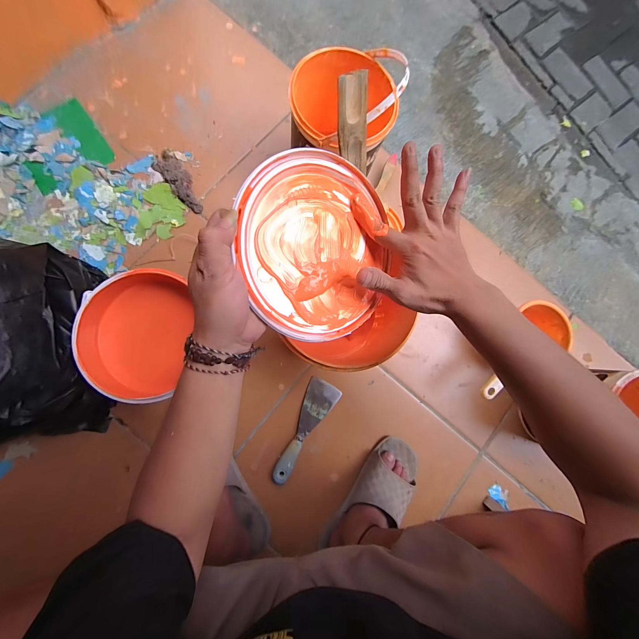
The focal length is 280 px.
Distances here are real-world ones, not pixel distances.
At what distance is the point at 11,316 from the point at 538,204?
1091 mm

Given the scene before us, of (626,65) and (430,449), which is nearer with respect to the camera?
(430,449)

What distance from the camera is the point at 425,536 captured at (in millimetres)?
316

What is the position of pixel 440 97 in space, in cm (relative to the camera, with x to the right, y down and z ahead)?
(32.7, -59.8, 76.8)

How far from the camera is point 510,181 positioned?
744 mm

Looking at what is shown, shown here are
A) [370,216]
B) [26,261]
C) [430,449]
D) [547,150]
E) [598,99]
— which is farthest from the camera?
[598,99]

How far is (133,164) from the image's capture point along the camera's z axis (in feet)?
1.940

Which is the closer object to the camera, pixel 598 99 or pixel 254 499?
pixel 254 499

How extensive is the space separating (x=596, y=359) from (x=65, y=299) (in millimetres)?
1043

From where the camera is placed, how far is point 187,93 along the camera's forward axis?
624 millimetres

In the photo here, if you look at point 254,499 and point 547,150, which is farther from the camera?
point 547,150

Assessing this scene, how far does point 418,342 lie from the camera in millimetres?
605

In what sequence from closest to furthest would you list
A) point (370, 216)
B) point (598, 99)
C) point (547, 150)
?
point (370, 216), point (547, 150), point (598, 99)

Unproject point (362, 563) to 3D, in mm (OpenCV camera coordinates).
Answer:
(52, 294, 342)

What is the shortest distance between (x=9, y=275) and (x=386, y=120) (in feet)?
1.911

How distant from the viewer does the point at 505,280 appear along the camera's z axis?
65.8 centimetres

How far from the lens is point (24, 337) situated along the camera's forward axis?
1.196 feet

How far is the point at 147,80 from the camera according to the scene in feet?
2.034

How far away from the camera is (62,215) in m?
0.559

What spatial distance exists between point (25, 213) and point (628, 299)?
139.4cm

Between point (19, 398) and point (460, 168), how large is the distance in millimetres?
958

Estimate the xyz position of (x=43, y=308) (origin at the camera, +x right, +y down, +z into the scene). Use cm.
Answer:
(-36.1, -1.4, 37.2)

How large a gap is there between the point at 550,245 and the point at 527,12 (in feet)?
3.303
